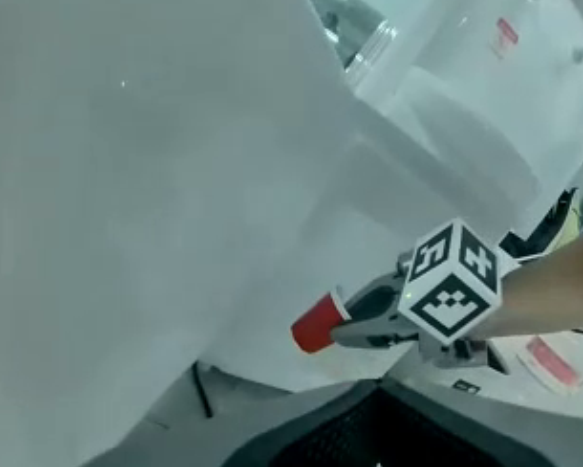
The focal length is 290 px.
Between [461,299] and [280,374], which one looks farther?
[280,374]

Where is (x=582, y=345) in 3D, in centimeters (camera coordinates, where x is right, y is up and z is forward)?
(83.6, -33.7, 54.2)

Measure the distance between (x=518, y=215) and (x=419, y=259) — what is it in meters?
0.176

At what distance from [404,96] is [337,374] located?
0.453m

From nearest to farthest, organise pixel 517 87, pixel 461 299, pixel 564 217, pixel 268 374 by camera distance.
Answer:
1. pixel 461 299
2. pixel 517 87
3. pixel 268 374
4. pixel 564 217

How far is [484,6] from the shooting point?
0.719 ft

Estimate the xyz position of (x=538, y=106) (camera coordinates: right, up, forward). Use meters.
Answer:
(0.291, 0.165, 0.257)

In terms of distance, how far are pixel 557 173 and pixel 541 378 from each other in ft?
2.223

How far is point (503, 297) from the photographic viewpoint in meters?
0.213

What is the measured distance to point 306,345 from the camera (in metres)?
0.343

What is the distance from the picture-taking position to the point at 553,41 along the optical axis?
22.1 cm

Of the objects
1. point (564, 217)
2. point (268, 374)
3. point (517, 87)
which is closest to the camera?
point (517, 87)

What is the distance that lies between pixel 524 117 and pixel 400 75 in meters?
0.183

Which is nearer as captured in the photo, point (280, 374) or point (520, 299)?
point (520, 299)

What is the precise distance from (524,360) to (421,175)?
0.706 metres

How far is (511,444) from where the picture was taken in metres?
0.047

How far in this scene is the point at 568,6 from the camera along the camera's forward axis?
0.193 meters

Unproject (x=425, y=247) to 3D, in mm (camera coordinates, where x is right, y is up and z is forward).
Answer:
(117, -12, 236)

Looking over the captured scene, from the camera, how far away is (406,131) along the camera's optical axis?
25.1cm

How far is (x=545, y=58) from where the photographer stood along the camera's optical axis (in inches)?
9.16

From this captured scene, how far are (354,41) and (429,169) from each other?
2.777ft

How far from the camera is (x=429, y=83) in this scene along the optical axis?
0.223 m
